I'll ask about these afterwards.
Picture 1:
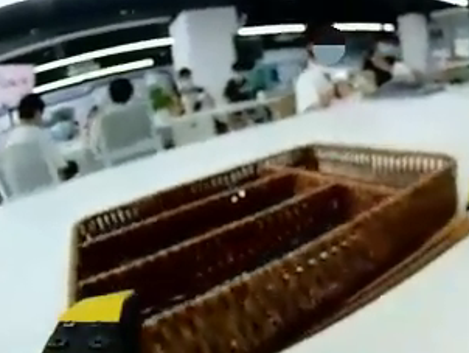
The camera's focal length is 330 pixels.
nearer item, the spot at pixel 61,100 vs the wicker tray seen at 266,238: the wicker tray seen at 266,238
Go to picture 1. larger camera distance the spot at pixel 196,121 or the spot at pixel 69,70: the spot at pixel 69,70
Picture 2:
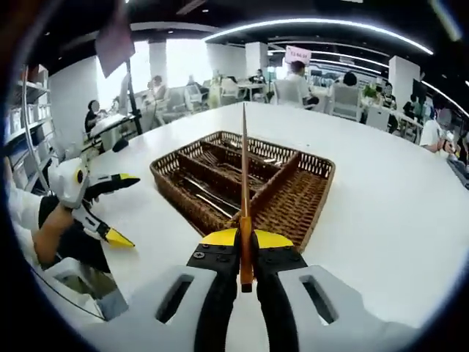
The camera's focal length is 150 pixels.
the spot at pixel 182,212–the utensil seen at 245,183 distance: 0.6 ft
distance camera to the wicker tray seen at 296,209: 0.9 ft
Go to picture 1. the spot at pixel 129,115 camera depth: 7.5 ft
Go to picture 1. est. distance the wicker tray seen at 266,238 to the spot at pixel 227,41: 13.0 ft
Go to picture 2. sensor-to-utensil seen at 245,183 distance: 0.5 ft
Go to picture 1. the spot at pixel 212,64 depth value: 12.5 ft
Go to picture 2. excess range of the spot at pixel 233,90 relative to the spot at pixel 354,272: 9.5 ft
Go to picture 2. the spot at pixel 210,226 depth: 0.7 ft
